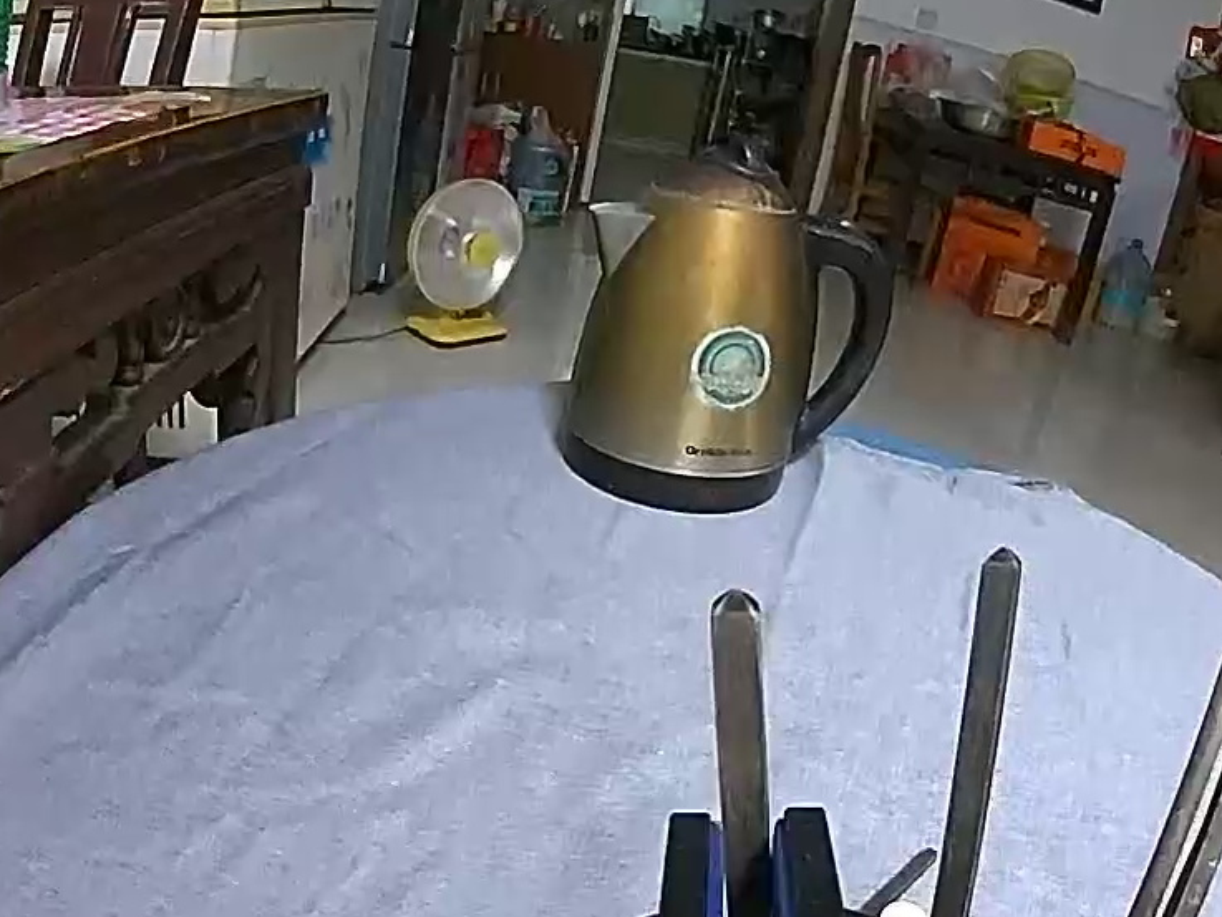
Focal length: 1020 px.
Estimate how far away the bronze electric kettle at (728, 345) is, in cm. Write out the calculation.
True span ≈ 22.8 cm
Edge pixels: (708, 512), (752, 161)
Apparent span = √((752 - 708)² + (512 - 161)²) = 354 px
Distance = focal length · true span / apparent span = 1020 · 22.8 / 354 = 65.7 cm
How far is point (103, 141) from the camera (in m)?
0.49
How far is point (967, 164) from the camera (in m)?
3.90
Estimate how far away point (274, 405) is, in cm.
90.7
